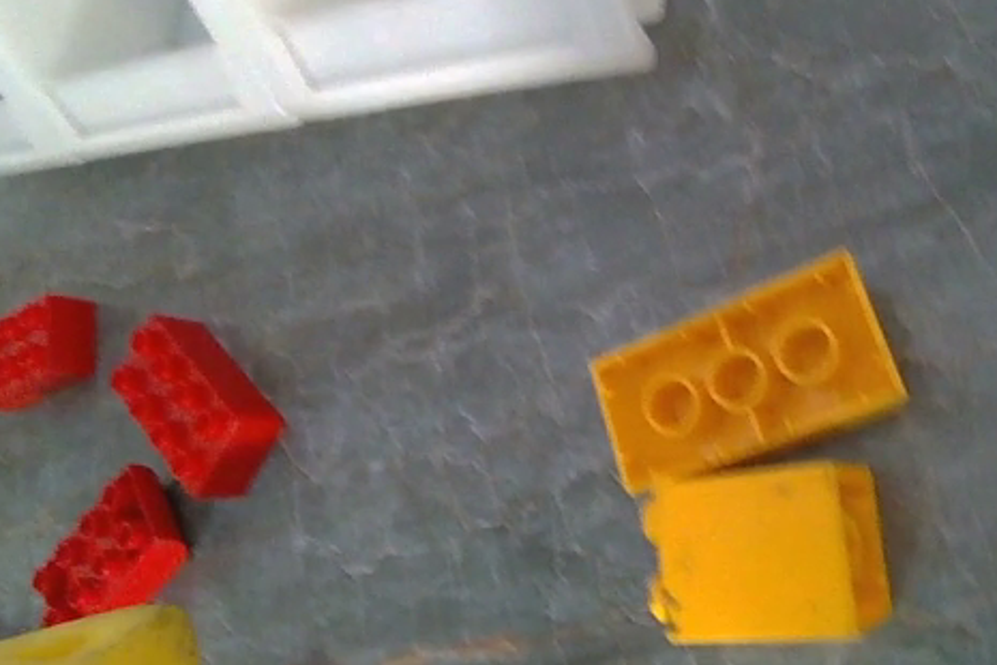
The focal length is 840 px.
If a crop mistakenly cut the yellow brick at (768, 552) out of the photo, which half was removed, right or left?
Right
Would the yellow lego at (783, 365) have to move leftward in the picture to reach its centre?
Yes
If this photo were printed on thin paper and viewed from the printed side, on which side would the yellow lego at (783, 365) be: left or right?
Right
